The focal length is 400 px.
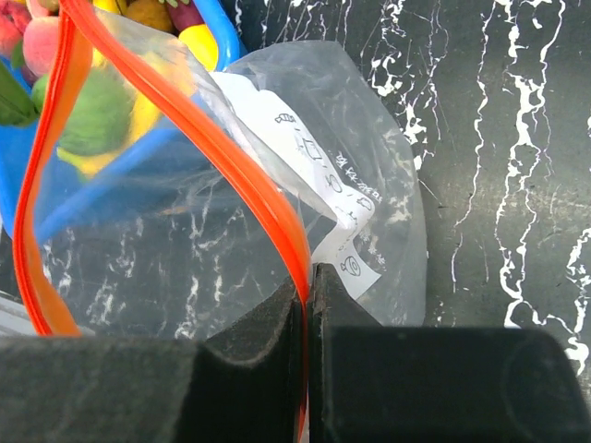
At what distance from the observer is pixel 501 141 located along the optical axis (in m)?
0.337

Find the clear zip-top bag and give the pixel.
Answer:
[216,239]

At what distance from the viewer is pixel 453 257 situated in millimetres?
348

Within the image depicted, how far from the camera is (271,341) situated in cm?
8.0

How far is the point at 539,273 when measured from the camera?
31.6cm

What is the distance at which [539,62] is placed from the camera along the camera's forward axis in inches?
12.92

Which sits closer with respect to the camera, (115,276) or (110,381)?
(110,381)

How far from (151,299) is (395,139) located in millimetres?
343

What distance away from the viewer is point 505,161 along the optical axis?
0.334 metres

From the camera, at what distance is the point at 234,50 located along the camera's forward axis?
0.323 metres

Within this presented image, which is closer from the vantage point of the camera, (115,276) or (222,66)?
(222,66)

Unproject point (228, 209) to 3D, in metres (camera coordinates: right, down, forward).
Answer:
(-0.073, -0.013, 0.452)

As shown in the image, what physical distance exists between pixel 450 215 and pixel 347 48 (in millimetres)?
203

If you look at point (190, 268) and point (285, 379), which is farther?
point (190, 268)

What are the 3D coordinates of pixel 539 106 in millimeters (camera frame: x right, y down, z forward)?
(210, -99, 325)

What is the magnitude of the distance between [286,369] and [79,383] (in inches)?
2.29

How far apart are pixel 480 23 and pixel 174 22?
308mm

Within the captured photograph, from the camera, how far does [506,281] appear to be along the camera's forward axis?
0.327 m
